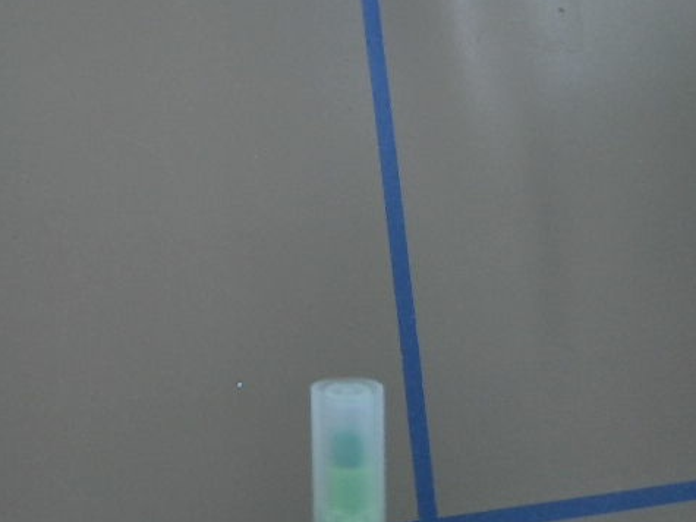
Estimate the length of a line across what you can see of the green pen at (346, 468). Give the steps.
Physical size ≈ 1.5 cm
Edges: (312, 469), (382, 467)
Size in pixels = √((382 - 312)² + (469 - 467)²) = 70 px
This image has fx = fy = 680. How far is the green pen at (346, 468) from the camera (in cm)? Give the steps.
Depth = focal length · physical size / size in pixels = 680 · 1.5 / 70 = 14.6 cm
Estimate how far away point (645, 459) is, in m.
0.373
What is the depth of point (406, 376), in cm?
36.4
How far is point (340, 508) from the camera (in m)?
0.145
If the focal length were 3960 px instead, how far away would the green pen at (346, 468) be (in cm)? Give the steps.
Depth = focal length · physical size / size in pixels = 3960 · 1.5 / 70 = 84.9 cm
